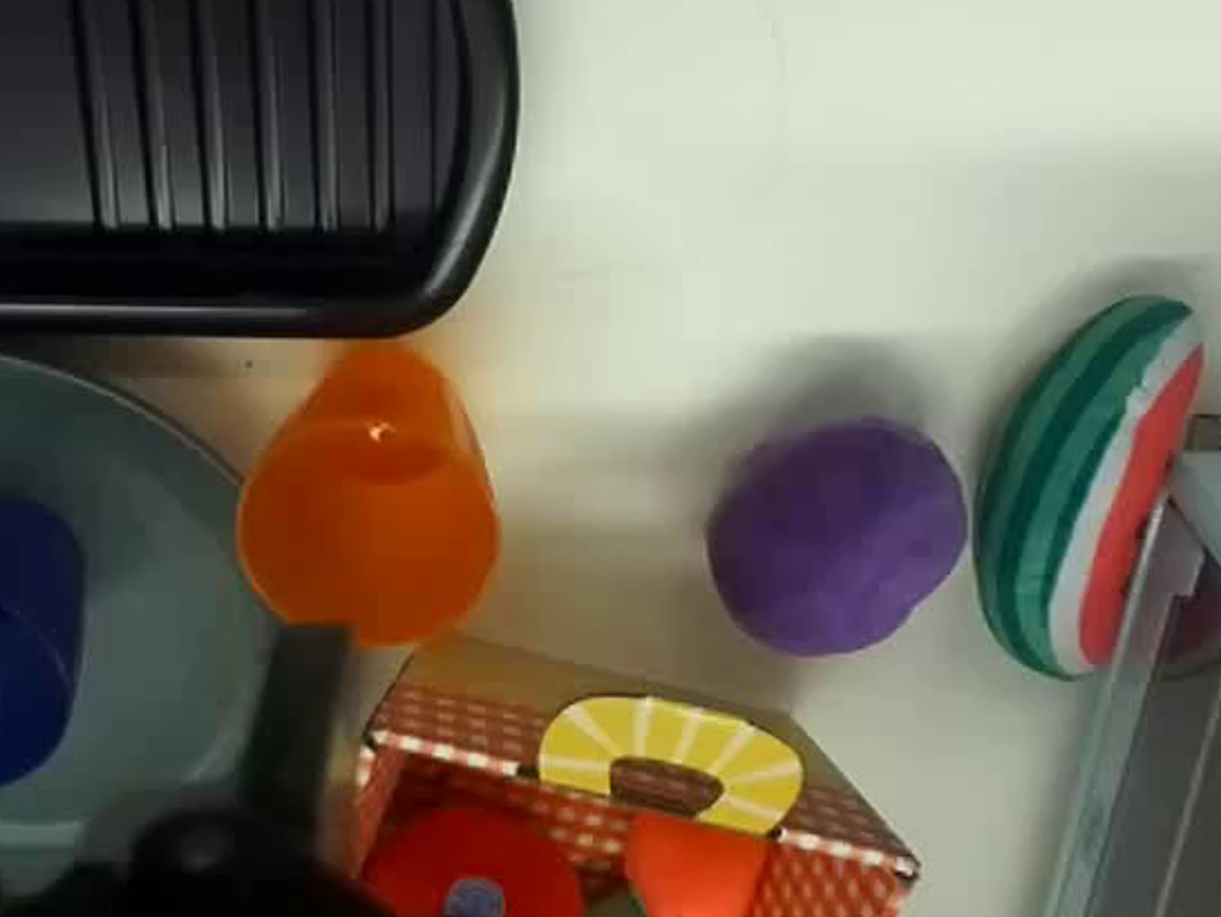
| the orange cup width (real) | 78 mm. |
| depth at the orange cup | 525 mm. |
